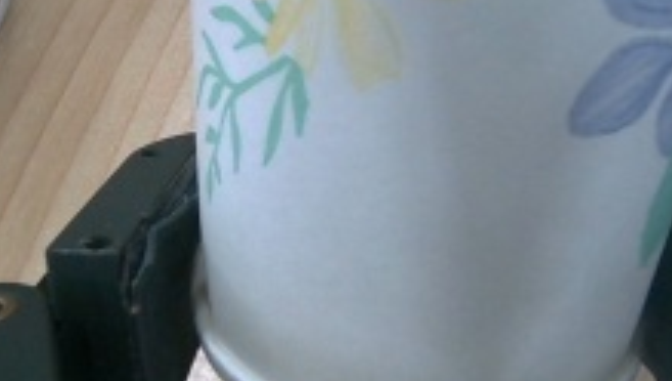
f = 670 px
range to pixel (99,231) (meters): 0.071
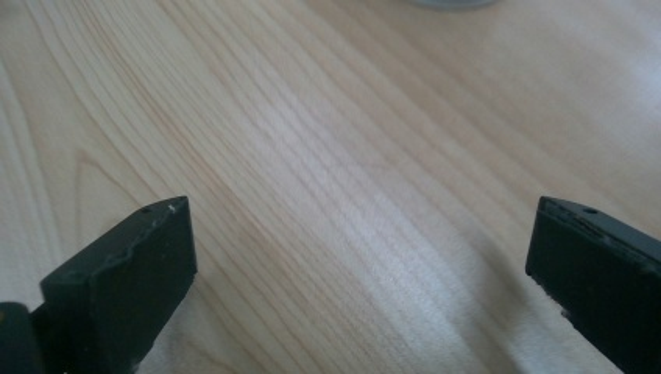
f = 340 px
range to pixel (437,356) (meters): 0.093
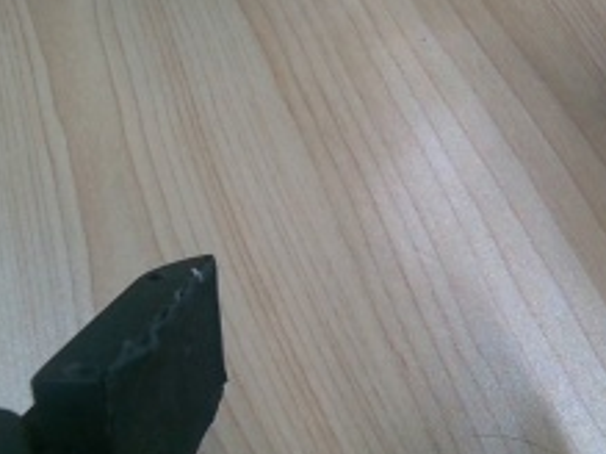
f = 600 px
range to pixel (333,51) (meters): 0.196
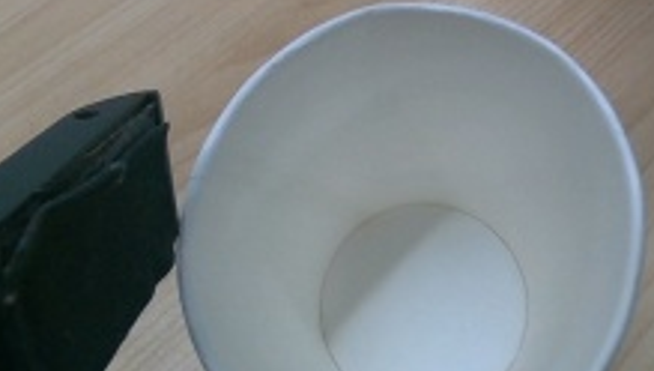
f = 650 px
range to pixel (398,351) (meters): 0.169
